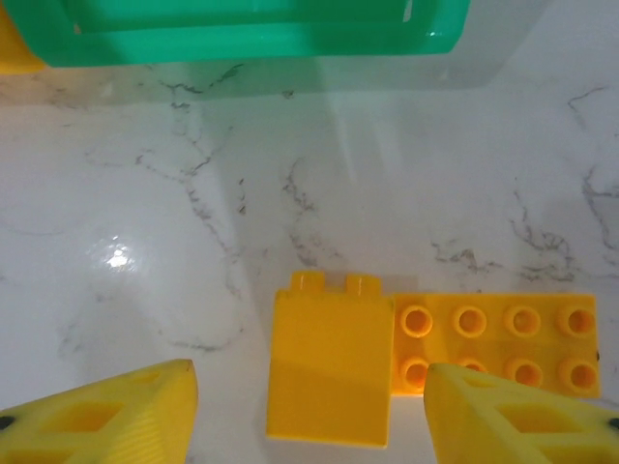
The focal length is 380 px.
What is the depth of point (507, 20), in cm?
13.3
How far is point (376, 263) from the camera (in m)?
0.131
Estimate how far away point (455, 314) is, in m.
0.115
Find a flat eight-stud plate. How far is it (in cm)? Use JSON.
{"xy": [493, 343], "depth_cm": 11.6}
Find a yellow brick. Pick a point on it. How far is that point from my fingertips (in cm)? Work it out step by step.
Where the fingertips would meet: pixel (311, 382), depth ≈ 9.3 cm
Yellow brick: pixel (329, 372), depth ≈ 9.8 cm
Forward = object depth − fingertip depth = 9.8 − 9.3 = 0.5 cm
Right of the fingertips ≈ 0.5 cm
Down from the fingertips ≈ -0.1 cm
Distance = √(forward² + right² + down²) = √(0.5² + 0.5² + (-0.1)²) = 0.7 cm
